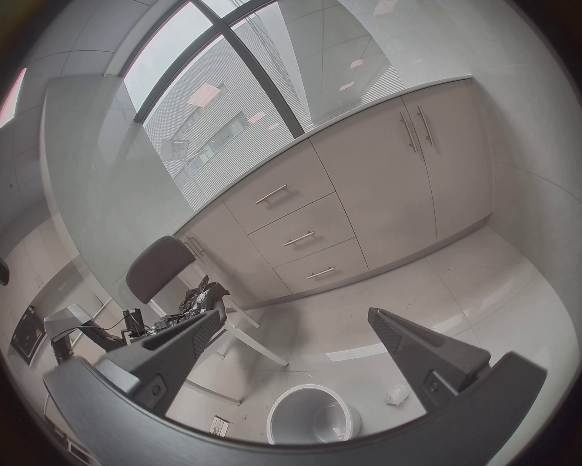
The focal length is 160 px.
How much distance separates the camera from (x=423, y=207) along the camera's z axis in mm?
531

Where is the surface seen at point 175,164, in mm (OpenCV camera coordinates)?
(-1050, -622, 1154)

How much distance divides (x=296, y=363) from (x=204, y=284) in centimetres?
57.5

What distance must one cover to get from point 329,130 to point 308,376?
3.198ft

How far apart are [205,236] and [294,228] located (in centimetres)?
49.1

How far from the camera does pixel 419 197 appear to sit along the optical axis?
0.52 meters

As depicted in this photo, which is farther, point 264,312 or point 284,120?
point 264,312

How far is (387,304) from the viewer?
2.070 feet

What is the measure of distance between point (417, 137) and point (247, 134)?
0.98 m

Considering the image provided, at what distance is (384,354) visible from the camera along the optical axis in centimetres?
46.0

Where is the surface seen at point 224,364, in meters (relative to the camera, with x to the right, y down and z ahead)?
(-0.423, 0.833, 0.765)

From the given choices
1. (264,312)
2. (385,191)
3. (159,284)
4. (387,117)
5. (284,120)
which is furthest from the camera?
(264,312)

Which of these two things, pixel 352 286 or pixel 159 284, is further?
pixel 352 286

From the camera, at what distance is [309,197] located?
599 millimetres

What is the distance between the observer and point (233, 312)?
3.951 ft

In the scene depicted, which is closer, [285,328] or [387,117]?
[387,117]

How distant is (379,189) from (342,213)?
0.17 m

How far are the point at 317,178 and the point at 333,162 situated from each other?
3.25 inches

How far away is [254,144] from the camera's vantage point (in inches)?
38.53

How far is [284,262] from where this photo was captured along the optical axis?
781 millimetres

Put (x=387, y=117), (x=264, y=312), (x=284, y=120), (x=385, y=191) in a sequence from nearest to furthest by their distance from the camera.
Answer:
(x=387, y=117)
(x=385, y=191)
(x=284, y=120)
(x=264, y=312)

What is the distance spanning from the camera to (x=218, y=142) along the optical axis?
1007 millimetres

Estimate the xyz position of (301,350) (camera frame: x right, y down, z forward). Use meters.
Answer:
(0.051, 0.580, 0.666)
